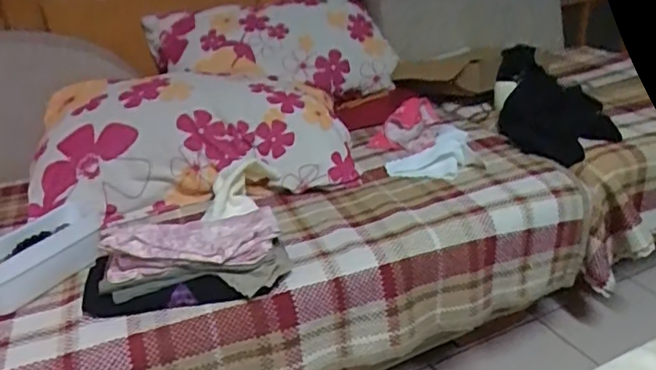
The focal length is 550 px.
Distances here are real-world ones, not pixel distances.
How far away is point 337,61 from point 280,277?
2.627 feet

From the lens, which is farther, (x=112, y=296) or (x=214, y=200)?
(x=214, y=200)

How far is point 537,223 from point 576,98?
0.448 m

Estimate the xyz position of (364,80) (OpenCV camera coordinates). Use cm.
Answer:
(10.1, -28.7, 152.2)

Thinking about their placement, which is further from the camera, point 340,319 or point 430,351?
point 430,351

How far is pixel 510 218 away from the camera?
994 mm

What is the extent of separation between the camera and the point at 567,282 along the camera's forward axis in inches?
44.28

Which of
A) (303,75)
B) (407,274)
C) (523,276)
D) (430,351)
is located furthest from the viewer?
(303,75)

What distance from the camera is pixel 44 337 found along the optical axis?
0.772 meters

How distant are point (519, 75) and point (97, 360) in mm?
1190

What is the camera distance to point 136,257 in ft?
2.687

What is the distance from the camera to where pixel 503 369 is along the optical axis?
47.38 inches

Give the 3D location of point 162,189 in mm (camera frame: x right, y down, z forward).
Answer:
(-333, 10, 1115)

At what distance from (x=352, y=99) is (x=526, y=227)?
0.665 metres

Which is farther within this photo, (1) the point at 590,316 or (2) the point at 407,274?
(1) the point at 590,316

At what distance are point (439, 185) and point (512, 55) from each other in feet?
1.884

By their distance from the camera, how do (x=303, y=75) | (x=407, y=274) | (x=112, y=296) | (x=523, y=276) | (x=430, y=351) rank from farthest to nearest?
(x=303, y=75)
(x=430, y=351)
(x=523, y=276)
(x=407, y=274)
(x=112, y=296)

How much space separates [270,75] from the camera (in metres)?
1.382

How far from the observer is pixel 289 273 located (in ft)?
2.815

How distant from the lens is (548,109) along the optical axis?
51.34 inches

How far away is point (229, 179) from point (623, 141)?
839mm

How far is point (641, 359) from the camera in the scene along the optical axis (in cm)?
58.0

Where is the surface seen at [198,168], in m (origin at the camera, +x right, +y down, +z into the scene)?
(-0.261, -0.034, 1.114)
